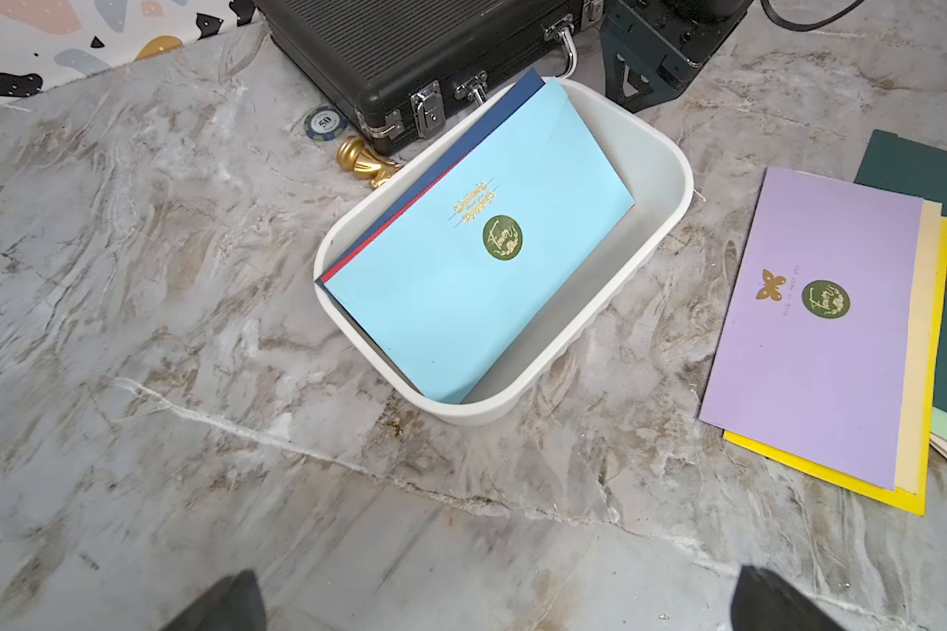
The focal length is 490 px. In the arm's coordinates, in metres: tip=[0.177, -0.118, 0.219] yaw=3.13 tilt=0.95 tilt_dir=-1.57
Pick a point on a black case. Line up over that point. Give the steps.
Black case: pixel (426, 1)
Spot straight below the gripper: (503, 596)
Error right in the picture ≈ -0.061 m
Error up in the picture ≈ 0.411 m
Picture right, in the arm's axes = (cos(yaw), sin(yaw)) = (cos(3.13), sin(3.13)) = (-1.000, 0.012)
Picture up, in the arm's axes = (-sin(yaw), cos(yaw)) = (-0.012, -1.000)
Move = error right × picture right + error up × picture up = -0.061 × (-1.000, 0.012) + 0.411 × (-0.012, -1.000) = (0.056, -0.412) m
Goal = tip + move = (0.177, -0.118) + (0.056, -0.412) = (0.233, -0.530) m
Length of the move = √(0.056² + (-0.412)²) = 0.416 m
Lined up to begin with (within 0.02 m)? 0.416 ≥ 0.02, so no
